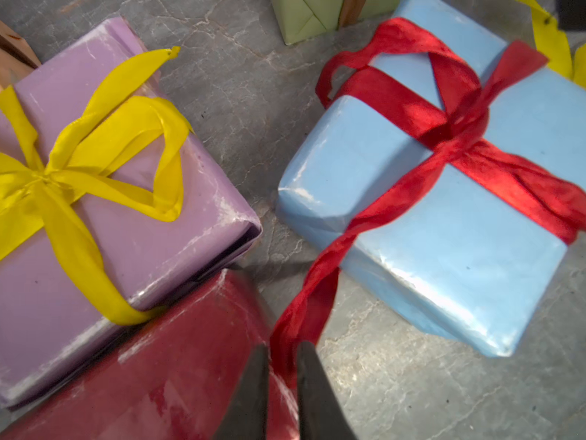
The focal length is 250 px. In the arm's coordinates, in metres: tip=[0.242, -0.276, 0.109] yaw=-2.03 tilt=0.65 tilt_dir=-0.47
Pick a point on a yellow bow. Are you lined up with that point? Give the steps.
Yellow bow: pixel (21, 198)
Going straight down, the gripper lands at: (276, 357)
Offset right in the image ≈ -0.120 m
Offset up in the image ≈ 0.062 m
Image right, in the arm's axes = (cos(yaw), sin(yaw)) = (cos(-2.03), sin(-2.03)) = (-0.443, -0.896)
Image up, in the arm's axes = (-sin(yaw), cos(yaw)) = (0.896, -0.443)
Move = offset right × image right + offset up × image up = -0.120 × (-0.443, -0.896) + 0.062 × (0.896, -0.443) = (0.109, 0.080) m
Goal = tip + move = (0.242, -0.276) + (0.109, 0.080) = (0.351, -0.196) m
Length of the move = √(0.109² + 0.080²) = 0.135 m
Lined up (within 0.02 m)? 0.135 ≥ 0.02, so no
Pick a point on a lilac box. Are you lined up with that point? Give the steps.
Lilac box: pixel (36, 327)
Going straight down, the gripper lands at: (276, 357)
Offset right in the image ≈ -0.110 m
Offset up in the image ≈ 0.007 m
Image right, in the arm's axes = (cos(yaw), sin(yaw)) = (cos(-2.03), sin(-2.03)) = (-0.443, -0.896)
Image up, in the arm's axes = (-sin(yaw), cos(yaw)) = (0.896, -0.443)
Move = offset right × image right + offset up × image up = -0.110 × (-0.443, -0.896) + 0.007 × (0.896, -0.443) = (0.055, 0.095) m
Goal = tip + move = (0.242, -0.276) + (0.055, 0.095) = (0.297, -0.181) m
Length of the move = √(0.055² + 0.095²) = 0.110 m
Lined up (within 0.02 m)? 0.110 ≥ 0.02, so no
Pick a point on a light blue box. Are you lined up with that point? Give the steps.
Light blue box: pixel (461, 264)
Going straight down, the gripper lands at: (276, 357)
Offset right in the image ≈ 0.086 m
Offset up in the image ≈ 0.032 m
Image right, in the arm's axes = (cos(yaw), sin(yaw)) = (cos(-2.03), sin(-2.03)) = (-0.443, -0.896)
Image up, in the arm's axes = (-sin(yaw), cos(yaw)) = (0.896, -0.443)
Move = offset right × image right + offset up × image up = 0.086 × (-0.443, -0.896) + 0.032 × (0.896, -0.443) = (-0.009, -0.091) m
Goal = tip + move = (0.242, -0.276) + (-0.009, -0.091) = (0.233, -0.367) m
Length of the move = √((-0.009)² + (-0.091)²) = 0.091 m
Lined up (within 0.02 m)? 0.091 ≥ 0.02, so no
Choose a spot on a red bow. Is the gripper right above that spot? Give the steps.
Red bow: pixel (448, 131)
Going straight down, the gripper lands at: (276, 357)
Offset right in the image ≈ 0.085 m
Offset up in the image ≈ 0.094 m
Image right, in the arm's axes = (cos(yaw), sin(yaw)) = (cos(-2.03), sin(-2.03)) = (-0.443, -0.896)
Image up, in the arm's axes = (-sin(yaw), cos(yaw)) = (0.896, -0.443)
Move = offset right × image right + offset up × image up = 0.085 × (-0.443, -0.896) + 0.094 × (0.896, -0.443) = (0.047, -0.118) m
Goal = tip + move = (0.242, -0.276) + (0.047, -0.118) = (0.289, -0.394) m
Length of the move = √(0.047² + (-0.118)²) = 0.127 m
Lined up (within 0.02 m)? 0.127 ≥ 0.02, so no
